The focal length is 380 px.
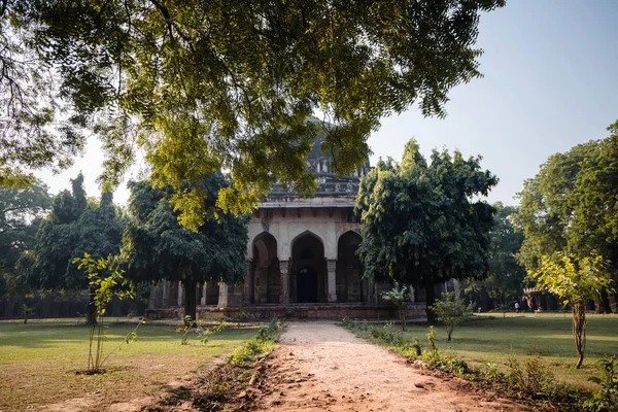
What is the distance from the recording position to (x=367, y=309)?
19.5 m

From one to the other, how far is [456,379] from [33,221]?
3509 centimetres

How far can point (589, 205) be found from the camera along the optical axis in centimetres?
1628

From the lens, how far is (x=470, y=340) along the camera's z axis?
369 inches

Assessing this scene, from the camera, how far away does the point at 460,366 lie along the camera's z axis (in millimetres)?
5090

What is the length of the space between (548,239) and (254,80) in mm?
24662

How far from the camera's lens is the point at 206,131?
17.7 ft

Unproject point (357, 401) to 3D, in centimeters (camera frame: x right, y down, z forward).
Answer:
(49, 195, 378)

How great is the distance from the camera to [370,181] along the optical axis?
1619cm

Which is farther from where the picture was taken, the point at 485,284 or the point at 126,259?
the point at 485,284

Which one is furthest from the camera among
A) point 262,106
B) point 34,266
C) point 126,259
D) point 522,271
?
point 522,271

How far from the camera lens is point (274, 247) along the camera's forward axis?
83.5 feet

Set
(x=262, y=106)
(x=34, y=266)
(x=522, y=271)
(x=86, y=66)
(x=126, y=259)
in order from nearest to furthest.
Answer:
1. (x=86, y=66)
2. (x=262, y=106)
3. (x=126, y=259)
4. (x=34, y=266)
5. (x=522, y=271)

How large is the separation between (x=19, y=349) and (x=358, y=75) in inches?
366

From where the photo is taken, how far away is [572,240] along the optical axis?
64.6 feet

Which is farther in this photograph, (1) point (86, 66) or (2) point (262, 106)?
(2) point (262, 106)

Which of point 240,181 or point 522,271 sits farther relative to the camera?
point 522,271

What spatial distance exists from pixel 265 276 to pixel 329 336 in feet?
48.6

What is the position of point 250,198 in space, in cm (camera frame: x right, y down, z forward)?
(-94, -12, 608)

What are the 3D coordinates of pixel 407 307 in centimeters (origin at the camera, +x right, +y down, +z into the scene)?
(523, 539, 2005)

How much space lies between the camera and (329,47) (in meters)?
3.65

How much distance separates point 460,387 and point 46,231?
831 inches

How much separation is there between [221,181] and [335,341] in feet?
27.1
